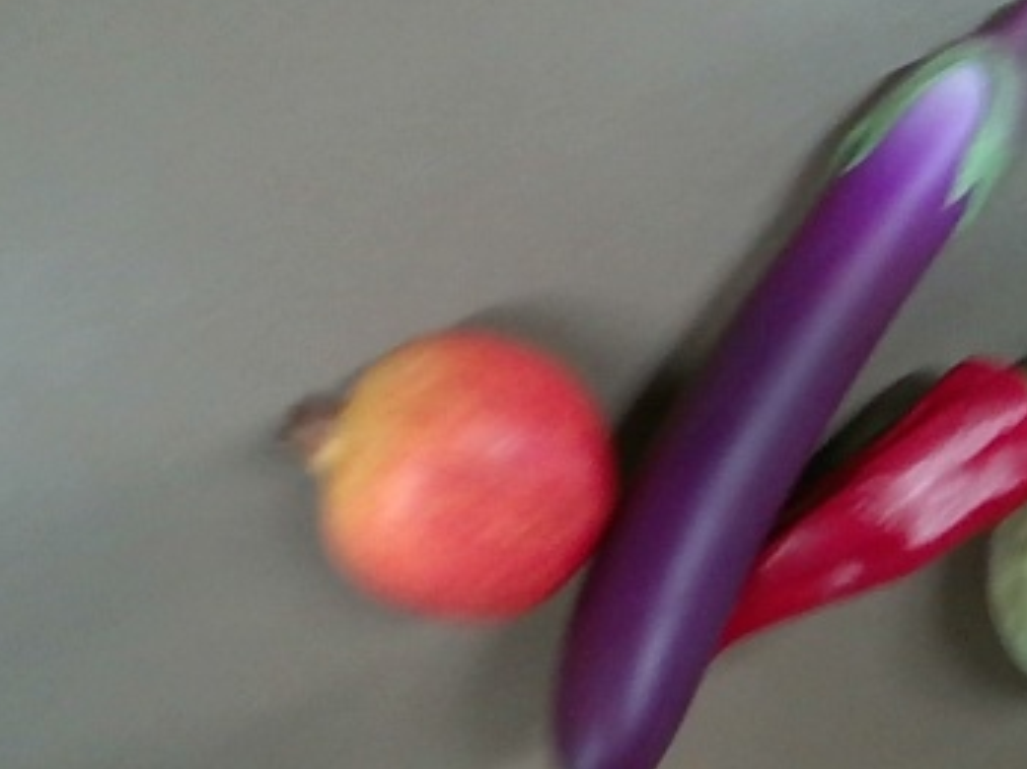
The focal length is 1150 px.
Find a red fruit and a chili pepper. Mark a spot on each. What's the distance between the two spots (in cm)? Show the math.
Red fruit: at (463, 459), depth ≈ 27.7 cm
Chili pepper: at (975, 451), depth ≈ 31.0 cm
Gap across the image ≈ 13.7 cm
Depth gap = 31.0 - 27.7 = 3.3 cm
Total distance = sqrt(gap across the image^2 + depth gap^2) = sqrt(13.7^2 + 3.3^2) = 14.1 cm
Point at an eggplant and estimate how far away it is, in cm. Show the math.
Pixel: (921, 155)
Edge pixels: (563, 762), (1000, 10)
Size in pixels = sqrt((1000 - 563)^2 + (762 - 10)^2) = 870 px
Actual size ≈ 24.1 cm
Distance from the camera = focal length * actual size / size in pixels = 1150 * 24.1 / 870 = 31.9 cm
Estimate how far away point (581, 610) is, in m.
0.301
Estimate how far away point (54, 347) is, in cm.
33.2
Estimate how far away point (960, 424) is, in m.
0.310
